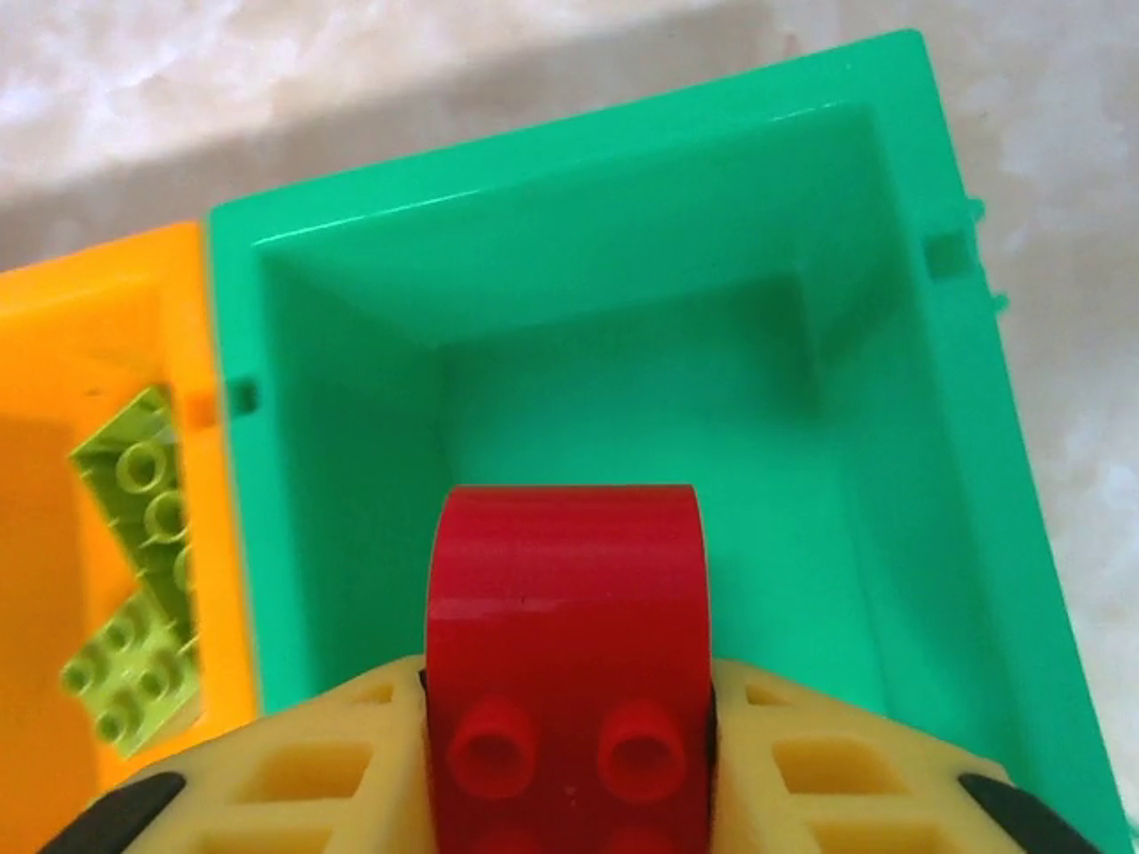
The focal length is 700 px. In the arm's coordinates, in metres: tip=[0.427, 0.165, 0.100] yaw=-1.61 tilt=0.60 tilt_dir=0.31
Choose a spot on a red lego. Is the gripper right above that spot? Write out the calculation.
Red lego: at (572, 657)
Going straight down, the gripper lands at: (574, 699)
Error right in the image ≈ 0.004 m
Error up in the image ≈ 0.008 m
Image right, in the arm's axes = (cos(yaw), sin(yaw)) = (cos(-1.61), sin(-1.61)) = (-0.039, -0.999)
Image up, in the arm's axes = (-sin(yaw), cos(yaw)) = (0.999, -0.039)
Move = error right * image right + error up * image up = 0.004 * (-0.039, -0.999) + 0.008 * (0.999, -0.039) = (0.008, -0.004) m
New position = tip + move = (0.427, 0.165) + (0.008, -0.004) = (0.435, 0.161) m
Distance to move = sqrt(0.008^2 + (-0.004)^2) = 0.009 m
Lined up (within 0.02 m)? 0.009 < 0.02, so yes
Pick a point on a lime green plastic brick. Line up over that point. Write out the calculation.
Lime green plastic brick: at (132, 675)
Going straight down, the gripper lands at: (574, 699)
Error right in the image ≈ -0.130 m
Error up in the image ≈ -0.018 m, after correcting for the viewing angle (in raw pixels, the point is above the landing spot)
Image right, in the arm's axes = (cos(yaw), sin(yaw)) = (cos(-1.61), sin(-1.61)) = (-0.039, -0.999)
Image up, in the arm's axes = (-sin(yaw), cos(yaw)) = (0.999, -0.039)
Move = error right * image right + error up * image up = -0.130 * (-0.039, -0.999) + (-0.018) * (0.999, -0.039) = (-0.013, 0.131) m
New position = tip + move = (0.427, 0.165) + (-0.013, 0.131) = (0.414, 0.296) m
Distance to move = sqrt((-0.013)^2 + 0.131^2) = 0.132 m
Lined up before the move (within 0.02 m)? 0.132 >= 0.02, so no
